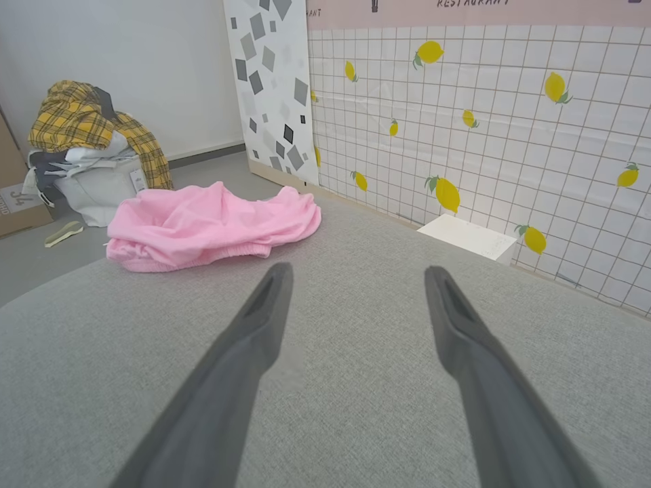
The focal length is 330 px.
Determine whether pixel (59, 145) is positioned at a distance of less than 300 centimeters from the camera. Answer in JSON. -> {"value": true}
Between pixel (214, 171) and pixel (297, 336), how far is it? (in centimeters) Answer in JSON. -> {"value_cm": 165.4}
I'd like the distance from the camera to pixel (126, 263). (in centimeters) Answer in JSON. -> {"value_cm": 40.9}
